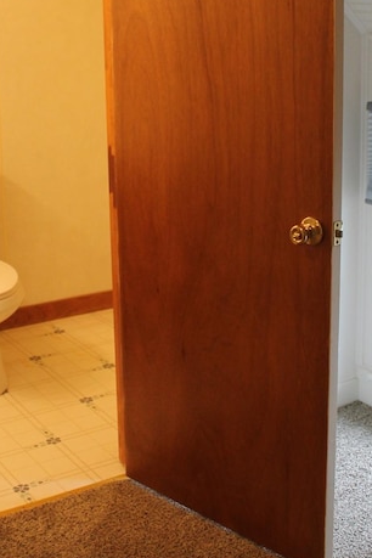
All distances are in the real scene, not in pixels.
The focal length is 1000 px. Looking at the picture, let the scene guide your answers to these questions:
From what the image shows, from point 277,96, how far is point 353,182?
0.98 m

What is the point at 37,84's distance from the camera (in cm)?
381

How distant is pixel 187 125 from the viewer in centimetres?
238

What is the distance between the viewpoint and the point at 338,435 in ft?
10.1

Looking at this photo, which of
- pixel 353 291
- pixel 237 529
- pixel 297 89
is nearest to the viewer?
pixel 297 89

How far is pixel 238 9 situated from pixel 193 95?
250 millimetres

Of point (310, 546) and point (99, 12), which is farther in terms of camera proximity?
point (99, 12)

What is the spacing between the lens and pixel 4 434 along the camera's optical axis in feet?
10.4

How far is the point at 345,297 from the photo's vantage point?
321 centimetres

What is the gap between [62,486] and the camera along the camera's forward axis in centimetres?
285

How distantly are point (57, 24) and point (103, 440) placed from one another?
1.63 meters

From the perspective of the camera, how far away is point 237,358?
2.46 meters

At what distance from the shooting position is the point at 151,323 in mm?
2661

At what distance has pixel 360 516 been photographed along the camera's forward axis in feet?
8.74

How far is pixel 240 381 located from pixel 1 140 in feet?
5.74

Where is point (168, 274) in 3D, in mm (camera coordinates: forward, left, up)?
(2569, 45, 14)

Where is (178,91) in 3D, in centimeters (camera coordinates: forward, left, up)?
(238, 2, 45)

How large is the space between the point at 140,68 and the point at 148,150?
0.68 ft

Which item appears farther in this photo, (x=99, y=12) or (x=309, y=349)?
(x=99, y=12)

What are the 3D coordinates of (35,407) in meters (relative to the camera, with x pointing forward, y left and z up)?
(3.36, 0.49, -0.42)

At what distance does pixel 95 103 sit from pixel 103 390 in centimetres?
118

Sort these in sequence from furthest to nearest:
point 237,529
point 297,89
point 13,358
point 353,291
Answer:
point 13,358 → point 353,291 → point 237,529 → point 297,89
